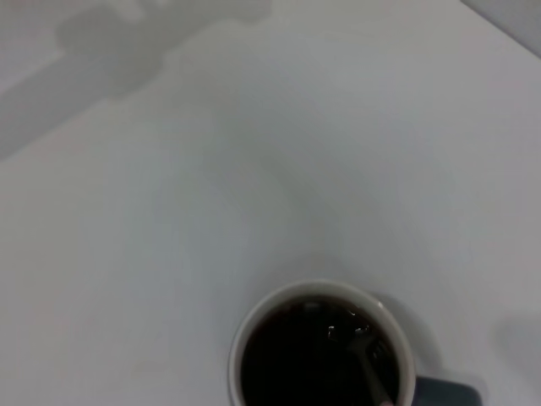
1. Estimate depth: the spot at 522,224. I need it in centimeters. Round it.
About 33 cm
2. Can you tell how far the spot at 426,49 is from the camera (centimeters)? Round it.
About 40 cm
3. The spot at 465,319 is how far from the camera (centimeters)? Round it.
About 31 cm
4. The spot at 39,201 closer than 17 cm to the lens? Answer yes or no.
No
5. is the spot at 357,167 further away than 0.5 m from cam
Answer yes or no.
No
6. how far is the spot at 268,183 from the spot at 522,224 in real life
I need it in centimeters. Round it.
About 17 cm
